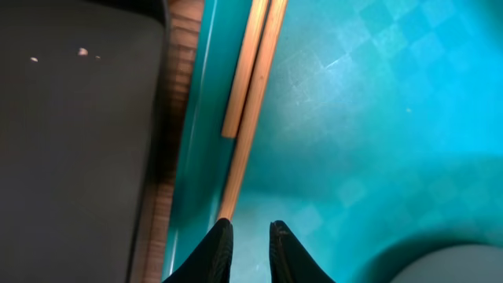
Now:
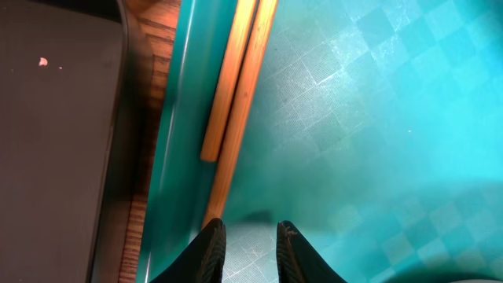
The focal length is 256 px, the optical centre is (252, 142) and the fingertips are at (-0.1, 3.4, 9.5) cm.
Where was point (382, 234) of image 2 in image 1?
[384, 205]
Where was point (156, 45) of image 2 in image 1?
[180, 36]
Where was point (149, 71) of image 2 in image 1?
[176, 58]
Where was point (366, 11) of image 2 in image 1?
[368, 3]
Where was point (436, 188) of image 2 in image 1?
[433, 163]
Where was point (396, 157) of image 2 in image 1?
[396, 135]
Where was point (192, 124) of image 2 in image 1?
[215, 104]
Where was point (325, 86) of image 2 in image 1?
[332, 70]
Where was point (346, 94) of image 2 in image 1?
[351, 77]
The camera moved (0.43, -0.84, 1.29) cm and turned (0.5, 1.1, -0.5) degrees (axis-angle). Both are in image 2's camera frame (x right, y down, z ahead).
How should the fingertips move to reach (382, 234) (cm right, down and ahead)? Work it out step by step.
Match in image 1: (384, 205)
Lens distortion: small
Corrected for the turn = (384, 205) rotated by (-0.5, -1.1, 0.5) degrees = (378, 208)
Disparity in y = 208 - 234 = -26 px
Pixels from centre = 208 - 142 = 66 px
Depth = (focal length * move down - pixels from centre * move ahead) / disparity = (256 * (-0.84) - 66 * 1.29) / (-26) = (-215.04 - 85.14) / (-26) = -300.18 / (-26) = 11.5 cm
Right of the camera = (x - centre x) * depth / focal length = (382 - 252) * 11.5 / 256 = 5.8 cm
Down from the camera = (y - centre y) * depth / focal length = (234 - 142) * 11.5 / 256 = 4.1 cm
Offset = (right, down, depth) - fingertips = (5.8, 4.1, 11.5) - (-0.1, 3.4, 9.5) = (5.9, 0.7, 2.0) cm
If I closed now, would that point be between the fingertips? no
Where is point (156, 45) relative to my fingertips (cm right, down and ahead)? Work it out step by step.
Match in image 1: (180, 36)
Lens distortion: small
Corrected for the turn = (180, 36) rotated by (-0.5, -1.1, 0.5) degrees = (176, 37)
Disparity in x = 176 - 156 = 20 px
Pixels from centre = 176 - 252 = -76 px
Depth = (focal length * move right - pixels from centre * move ahead) / disparity = (256 * 0.43 - (-76) * 1.29) / 20 = (110.08 - (-98.04)) / 20 = 208.12 / 20 = 10.4 cm
Right of the camera = (x - centre x) * depth / focal length = (156 - 252) * 10.4 / 256 = -3.9 cm
Down from the camera = (y - centre y) * depth / focal length = (45 - 142) * 10.4 / 256 = -3.9 cm
Offset = (right, down, depth) - fingertips = (-3.9, -3.9, 10.4) - (-0.1, 3.4, 9.5) = (-3.8, -7.3, 0.9) cm
If I closed now, would that point be between the fingertips? no
